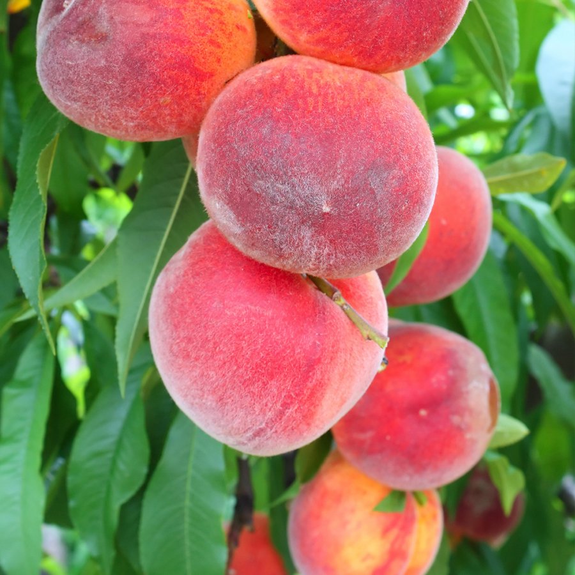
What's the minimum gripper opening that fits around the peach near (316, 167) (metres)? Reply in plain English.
A gripper closing on the peach near (316, 167) needs an opening of about 0.070 meters.
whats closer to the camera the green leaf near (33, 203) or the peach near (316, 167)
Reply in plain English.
Between the peach near (316, 167) and the green leaf near (33, 203), the nearer to the camera turns out to be the peach.
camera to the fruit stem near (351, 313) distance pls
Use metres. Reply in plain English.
Seen from the camera, the fruit stem near (351, 313) lies at a depth of 0.348 meters.
